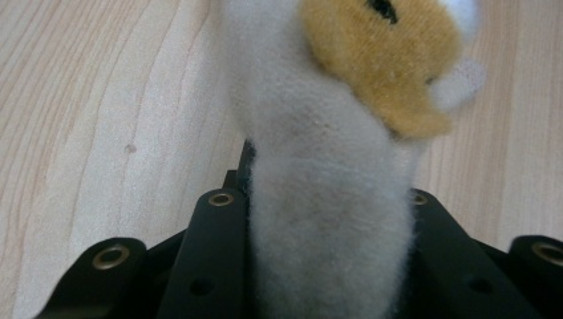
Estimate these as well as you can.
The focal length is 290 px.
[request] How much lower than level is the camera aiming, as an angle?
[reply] 75°
